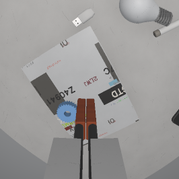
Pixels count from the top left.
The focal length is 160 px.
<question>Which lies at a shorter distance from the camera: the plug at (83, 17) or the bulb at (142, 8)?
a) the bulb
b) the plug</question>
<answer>a</answer>
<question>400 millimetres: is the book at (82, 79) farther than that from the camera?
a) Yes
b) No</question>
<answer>b</answer>
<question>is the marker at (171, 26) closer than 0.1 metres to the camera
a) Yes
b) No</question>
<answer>b</answer>
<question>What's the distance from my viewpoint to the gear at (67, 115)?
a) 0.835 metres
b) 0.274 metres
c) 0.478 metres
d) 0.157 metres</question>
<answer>b</answer>
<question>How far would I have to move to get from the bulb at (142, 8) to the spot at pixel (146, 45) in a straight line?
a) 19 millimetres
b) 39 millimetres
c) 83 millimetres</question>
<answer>c</answer>
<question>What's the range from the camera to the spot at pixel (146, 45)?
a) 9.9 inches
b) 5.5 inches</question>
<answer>a</answer>
